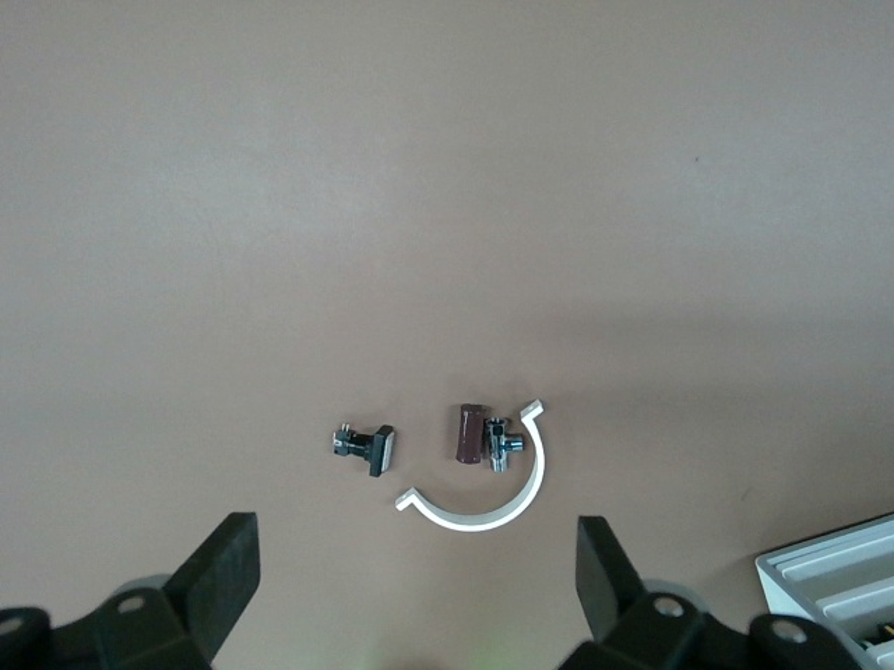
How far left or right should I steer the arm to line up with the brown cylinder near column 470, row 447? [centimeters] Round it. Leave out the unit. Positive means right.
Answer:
3
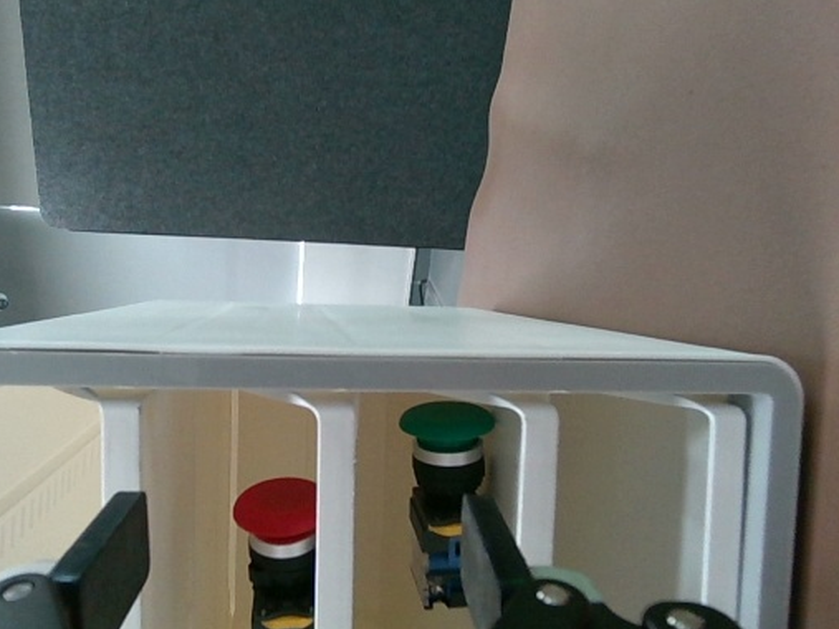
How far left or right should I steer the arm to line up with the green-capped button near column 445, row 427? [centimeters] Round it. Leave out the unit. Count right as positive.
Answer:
5
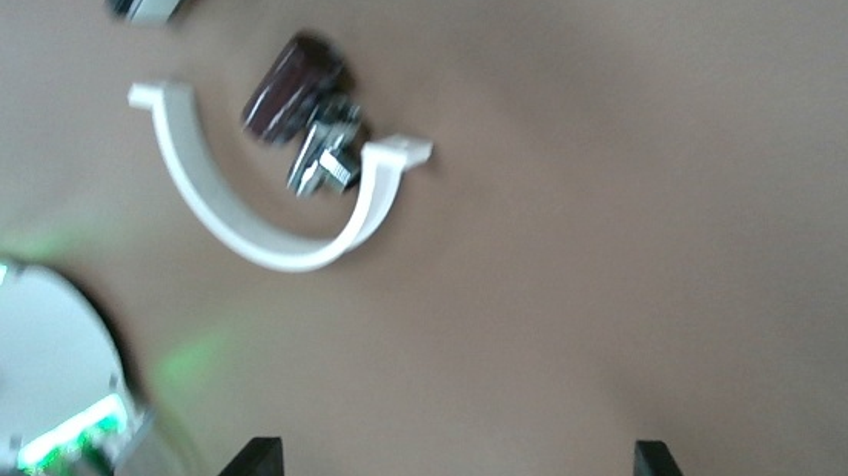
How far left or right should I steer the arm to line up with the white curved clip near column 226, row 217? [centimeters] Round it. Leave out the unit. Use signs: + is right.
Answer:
-16
